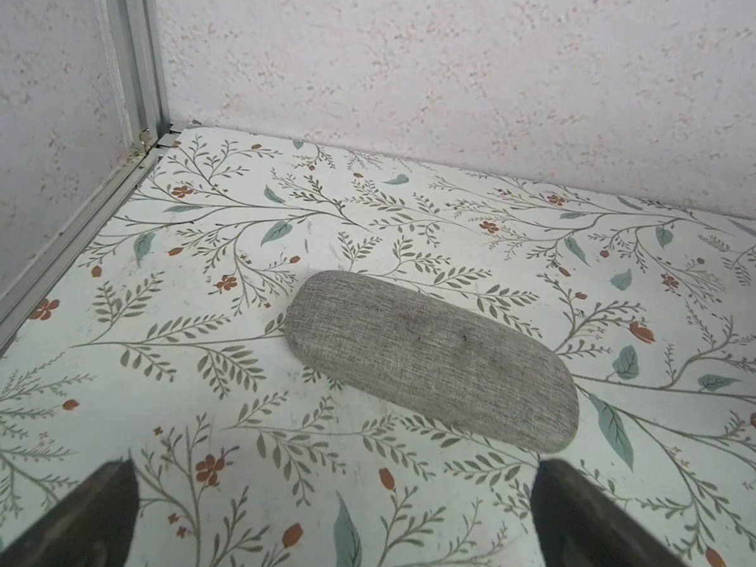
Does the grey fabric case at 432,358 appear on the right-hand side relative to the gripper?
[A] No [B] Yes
B
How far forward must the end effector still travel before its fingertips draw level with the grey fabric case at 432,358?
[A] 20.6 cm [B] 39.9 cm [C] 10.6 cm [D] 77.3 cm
C
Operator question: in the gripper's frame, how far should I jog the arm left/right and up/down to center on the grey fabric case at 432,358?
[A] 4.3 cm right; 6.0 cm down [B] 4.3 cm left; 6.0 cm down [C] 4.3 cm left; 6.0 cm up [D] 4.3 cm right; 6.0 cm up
A
